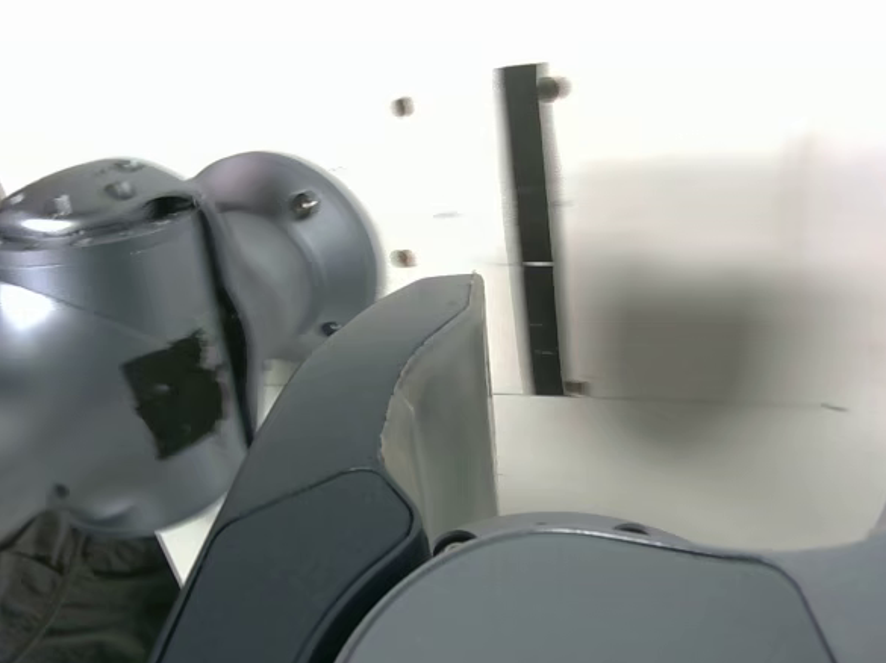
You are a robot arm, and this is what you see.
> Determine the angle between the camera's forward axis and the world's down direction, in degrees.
Approx. 32 degrees
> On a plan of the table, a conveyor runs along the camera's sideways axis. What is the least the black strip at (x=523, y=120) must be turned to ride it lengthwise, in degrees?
Approx. 80 degrees
